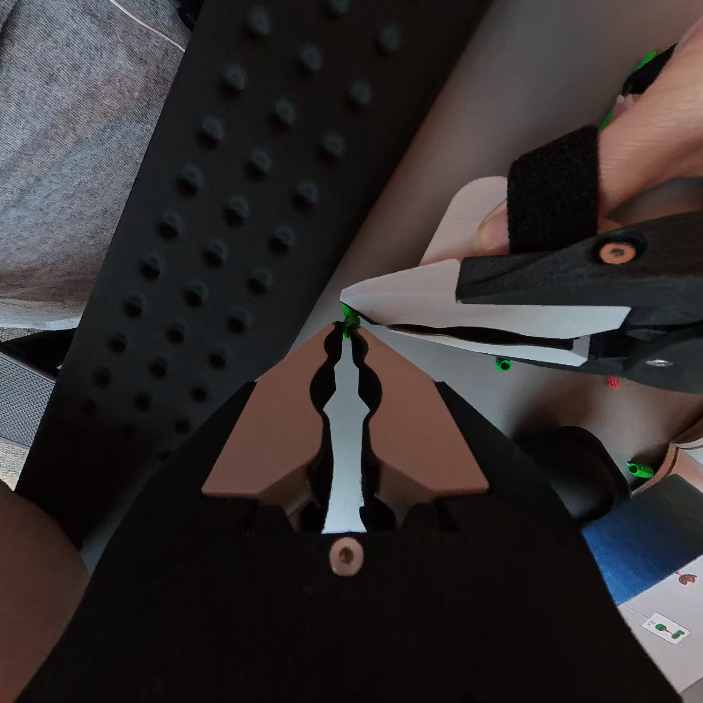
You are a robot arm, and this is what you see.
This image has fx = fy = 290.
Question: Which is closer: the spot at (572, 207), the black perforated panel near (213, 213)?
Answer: The spot at (572, 207) is in front.

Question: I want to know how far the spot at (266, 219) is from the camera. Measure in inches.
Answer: 5.3 in.

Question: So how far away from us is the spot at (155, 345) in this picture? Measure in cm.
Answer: Roughly 15.0 cm from the viewpoint.

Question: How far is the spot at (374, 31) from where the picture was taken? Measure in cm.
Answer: The depth is 11.8 cm.

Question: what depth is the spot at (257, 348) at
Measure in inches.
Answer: Its depth is about 5.9 in.

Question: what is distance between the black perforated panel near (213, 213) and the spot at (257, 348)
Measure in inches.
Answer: Roughly 2.6 in in a straight line.

